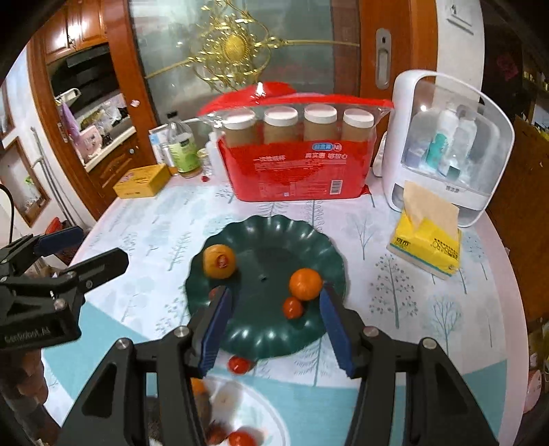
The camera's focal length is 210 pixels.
What depth does the camera see pixel (165, 184) at?
A. 358 millimetres
B. 547 millimetres
B. 547 millimetres
How far away does pixel (439, 239) sit from the point where this was shot?
A. 571 millimetres
B. 1232 millimetres
C. 265 millimetres
D. 2656 millimetres
C. 265 millimetres
What's the camera's distance to pixel (313, 143)?
A. 317 millimetres
B. 101 millimetres
C. 147 millimetres
D. 216 millimetres
A. 317 millimetres
Which has more distance from the camera: pixel (258, 221) or pixel (215, 94)?
A. pixel (215, 94)
B. pixel (258, 221)
A. pixel (215, 94)
please estimate depth for pixel (405, 254)
A. 309 millimetres
B. 550 millimetres
C. 979 millimetres
A. 309 millimetres
What distance separates pixel (206, 77) from the camera?
A. 430 millimetres
B. 1096 millimetres
C. 687 millimetres
D. 270 millimetres
A. 430 millimetres
